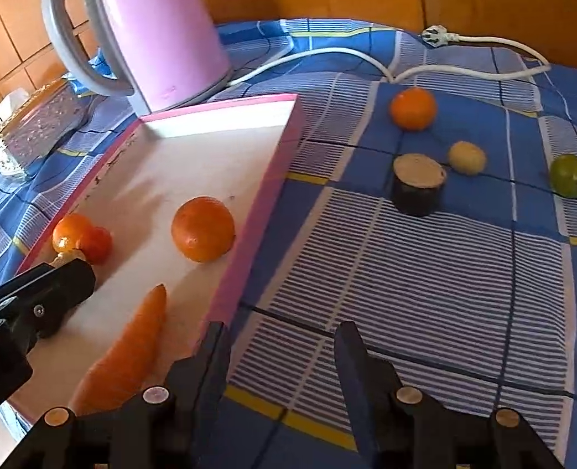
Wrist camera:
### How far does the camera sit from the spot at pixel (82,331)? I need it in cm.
around 19.3 cm

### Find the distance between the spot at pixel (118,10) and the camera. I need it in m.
around 0.277 m

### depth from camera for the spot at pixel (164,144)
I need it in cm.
around 33.4 cm

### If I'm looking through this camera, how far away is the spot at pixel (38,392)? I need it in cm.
around 16.5 cm

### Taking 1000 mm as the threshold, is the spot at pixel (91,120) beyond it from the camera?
no

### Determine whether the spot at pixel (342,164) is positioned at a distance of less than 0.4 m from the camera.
yes

